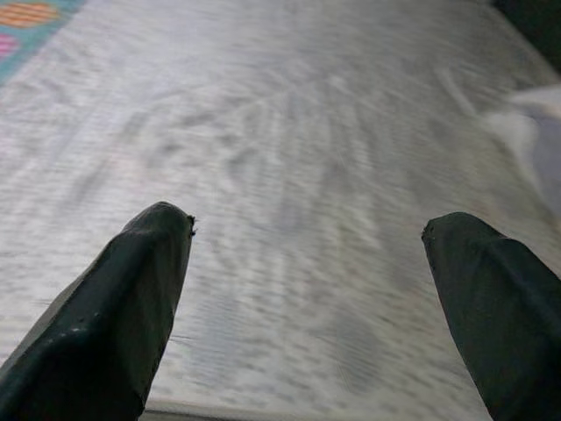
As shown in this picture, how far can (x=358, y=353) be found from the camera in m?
0.406

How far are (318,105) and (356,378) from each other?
0.506m

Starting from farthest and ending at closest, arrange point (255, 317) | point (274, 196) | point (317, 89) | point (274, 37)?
point (274, 37)
point (317, 89)
point (274, 196)
point (255, 317)

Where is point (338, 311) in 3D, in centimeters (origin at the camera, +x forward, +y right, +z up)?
(43.4, 7.1, -12.5)

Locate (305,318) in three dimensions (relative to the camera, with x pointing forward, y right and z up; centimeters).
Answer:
(42.4, 3.0, -13.0)

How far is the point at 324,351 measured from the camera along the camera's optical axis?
1.321 ft

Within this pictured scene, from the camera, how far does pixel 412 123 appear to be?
0.720 meters

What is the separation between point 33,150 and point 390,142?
0.593m

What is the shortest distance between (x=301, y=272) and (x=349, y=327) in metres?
0.088

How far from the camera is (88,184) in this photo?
51.2 centimetres

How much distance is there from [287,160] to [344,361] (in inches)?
12.75

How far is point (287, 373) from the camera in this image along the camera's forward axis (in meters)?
0.384

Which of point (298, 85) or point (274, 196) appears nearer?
point (274, 196)

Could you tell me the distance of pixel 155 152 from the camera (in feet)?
1.873

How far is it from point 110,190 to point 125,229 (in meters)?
0.475

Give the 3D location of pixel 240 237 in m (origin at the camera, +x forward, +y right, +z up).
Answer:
(0.484, -0.053, -0.039)

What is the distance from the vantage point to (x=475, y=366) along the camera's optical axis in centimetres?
8.0

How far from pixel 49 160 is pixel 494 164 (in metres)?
0.759

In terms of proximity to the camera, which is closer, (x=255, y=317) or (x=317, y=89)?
(x=255, y=317)

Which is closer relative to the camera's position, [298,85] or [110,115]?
[110,115]

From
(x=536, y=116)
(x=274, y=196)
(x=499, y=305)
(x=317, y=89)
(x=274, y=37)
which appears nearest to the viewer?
(x=499, y=305)

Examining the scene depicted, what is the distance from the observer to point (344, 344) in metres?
0.410

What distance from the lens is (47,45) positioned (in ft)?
2.461
